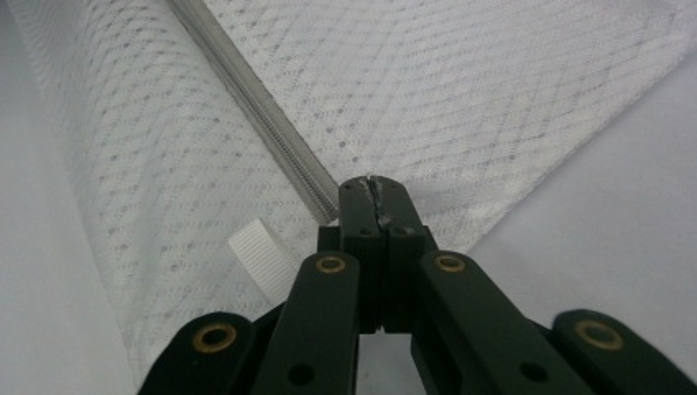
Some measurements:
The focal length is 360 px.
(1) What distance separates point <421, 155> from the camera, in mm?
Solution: 119mm.
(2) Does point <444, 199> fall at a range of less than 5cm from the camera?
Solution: No.
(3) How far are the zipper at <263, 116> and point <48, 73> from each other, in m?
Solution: 0.127m.
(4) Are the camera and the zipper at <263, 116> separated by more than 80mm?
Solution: Yes.
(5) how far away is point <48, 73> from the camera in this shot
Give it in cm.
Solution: 17.3cm.
